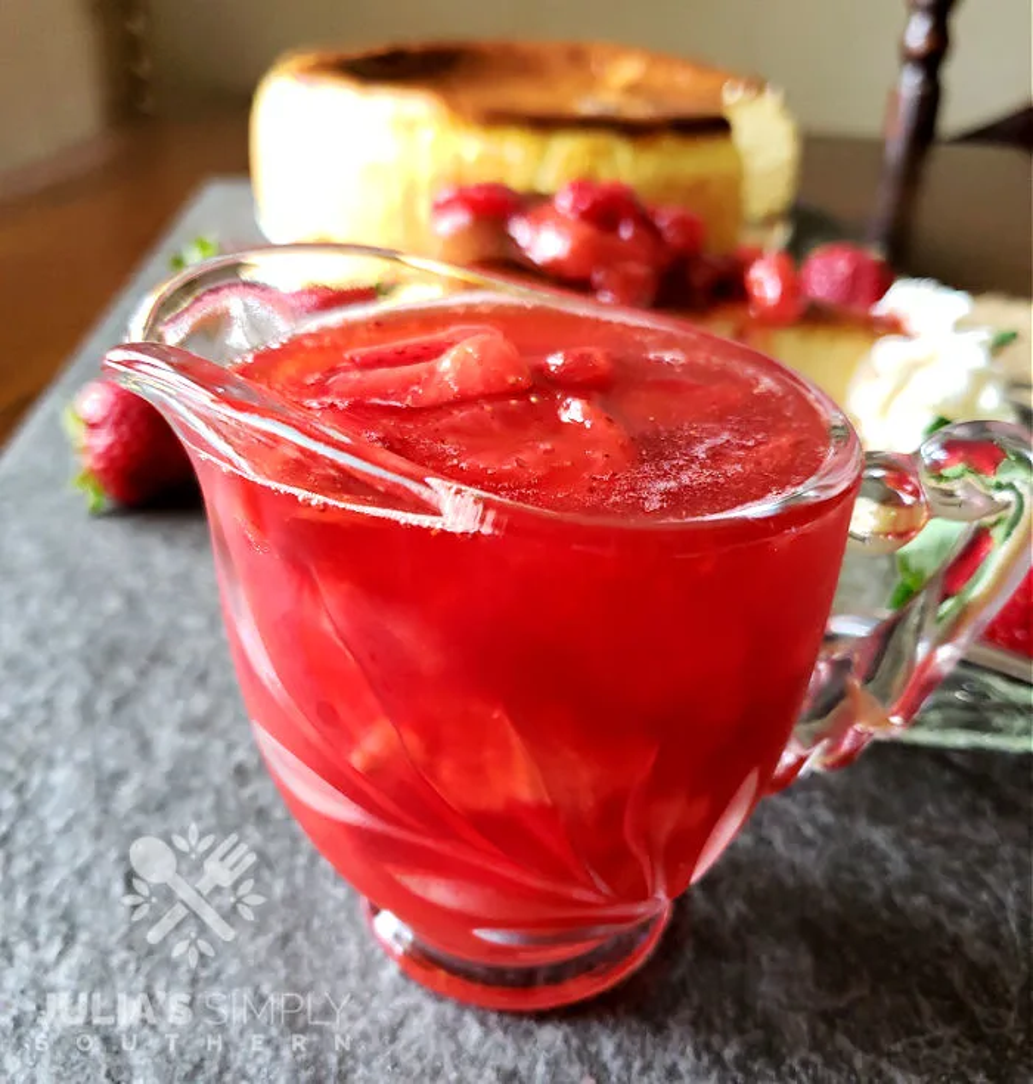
Query: Tell me the width of the fresh strawberry at column 124, row 447 in the real world.
a) 1.8 in b) 1.0 in
Result: b
Query: how long is the cut strawberry slice at column 337, row 360
a) 4.2 in b) 1.3 in c) 2.3 in d) 7.6 in
Result: b
Query: Can you tell whether the glass pitcher at column 542, row 636 is broader than 6 in?
a) Yes b) No
Result: b
Query: Which is nearer in depth, the glass pitcher at column 542, row 636 or the cut strawberry slice at column 337, row 360?
a) the cut strawberry slice b) the glass pitcher
Result: b
Query: From where this photo was taken, how far away is the fresh strawberry at column 124, row 447?
a) 30.8 in b) 14.1 in
Result: b
